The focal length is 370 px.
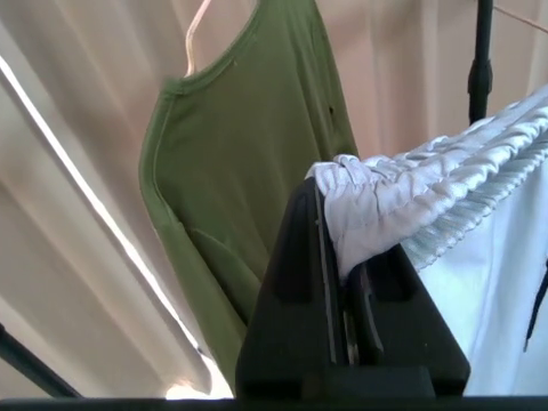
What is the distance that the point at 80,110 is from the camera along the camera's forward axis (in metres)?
0.520

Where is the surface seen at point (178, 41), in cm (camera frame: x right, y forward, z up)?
(-12.9, 51.5, 22.6)

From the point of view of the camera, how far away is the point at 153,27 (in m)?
0.493

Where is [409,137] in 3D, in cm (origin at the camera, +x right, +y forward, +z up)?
(28.8, 75.4, 14.4)

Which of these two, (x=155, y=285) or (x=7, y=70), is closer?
(x=7, y=70)

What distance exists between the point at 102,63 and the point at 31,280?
0.376 metres

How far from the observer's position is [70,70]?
492 millimetres

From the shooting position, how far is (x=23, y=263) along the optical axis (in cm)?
60.7

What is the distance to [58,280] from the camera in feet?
2.106

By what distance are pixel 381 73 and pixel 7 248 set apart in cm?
67.9

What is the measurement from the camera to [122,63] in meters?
0.503

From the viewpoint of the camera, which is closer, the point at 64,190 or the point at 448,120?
the point at 64,190

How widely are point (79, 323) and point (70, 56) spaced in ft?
1.562

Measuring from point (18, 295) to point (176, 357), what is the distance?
0.340m

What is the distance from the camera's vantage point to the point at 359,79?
64.6 centimetres

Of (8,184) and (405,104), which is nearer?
(8,184)

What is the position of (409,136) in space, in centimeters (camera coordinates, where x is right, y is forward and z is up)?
(28.7, 75.2, 14.5)

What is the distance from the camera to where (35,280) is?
2.066ft

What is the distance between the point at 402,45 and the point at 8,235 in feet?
2.339

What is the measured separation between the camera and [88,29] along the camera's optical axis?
47.3 centimetres
